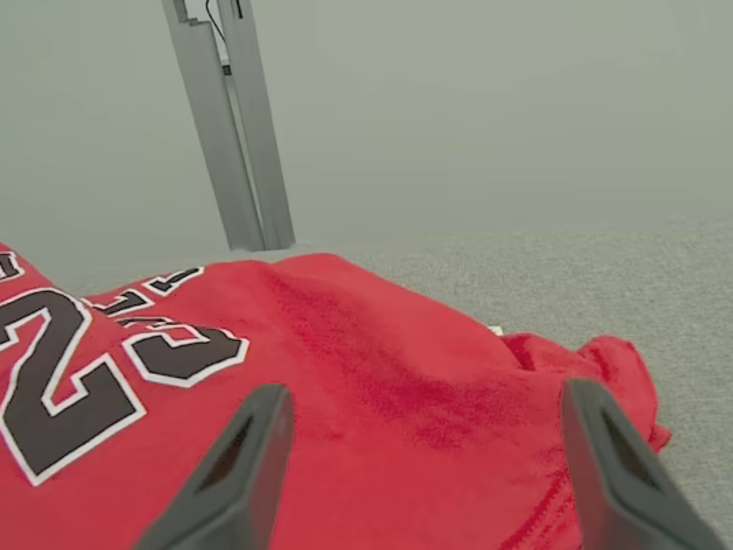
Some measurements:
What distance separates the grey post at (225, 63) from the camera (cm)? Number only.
67
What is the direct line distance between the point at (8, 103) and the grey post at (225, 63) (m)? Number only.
0.22
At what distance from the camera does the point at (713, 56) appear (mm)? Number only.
636
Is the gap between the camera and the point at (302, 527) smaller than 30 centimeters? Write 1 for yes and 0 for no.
1
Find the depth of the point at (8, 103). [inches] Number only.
27
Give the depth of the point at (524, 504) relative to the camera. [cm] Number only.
20
